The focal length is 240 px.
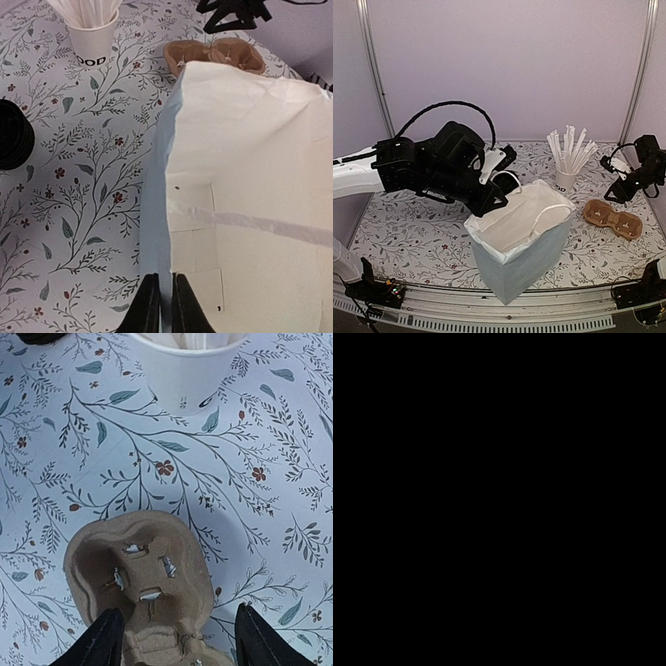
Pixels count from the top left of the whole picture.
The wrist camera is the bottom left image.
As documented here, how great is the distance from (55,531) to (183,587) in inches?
5.21

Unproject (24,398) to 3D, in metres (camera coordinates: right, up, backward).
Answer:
(-0.172, 0.121, -0.232)

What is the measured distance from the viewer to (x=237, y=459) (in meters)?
0.216

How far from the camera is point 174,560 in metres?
0.195

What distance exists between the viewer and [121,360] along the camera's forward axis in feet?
0.766

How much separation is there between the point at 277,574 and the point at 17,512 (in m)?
0.270

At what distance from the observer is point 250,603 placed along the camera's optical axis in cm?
20.0

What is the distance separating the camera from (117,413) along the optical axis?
22.5 centimetres

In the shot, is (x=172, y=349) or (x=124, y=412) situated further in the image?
(x=124, y=412)

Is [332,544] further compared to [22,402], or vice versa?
[22,402]

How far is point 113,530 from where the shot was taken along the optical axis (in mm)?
165

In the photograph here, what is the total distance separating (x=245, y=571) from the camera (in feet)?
0.668

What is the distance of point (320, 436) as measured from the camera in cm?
21.8

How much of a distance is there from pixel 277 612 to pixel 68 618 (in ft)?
0.676

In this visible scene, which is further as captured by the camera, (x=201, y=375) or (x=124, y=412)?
(x=124, y=412)

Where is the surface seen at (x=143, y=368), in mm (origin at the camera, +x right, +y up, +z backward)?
(-18, 102, -165)

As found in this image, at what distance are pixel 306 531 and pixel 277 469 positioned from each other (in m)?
0.069
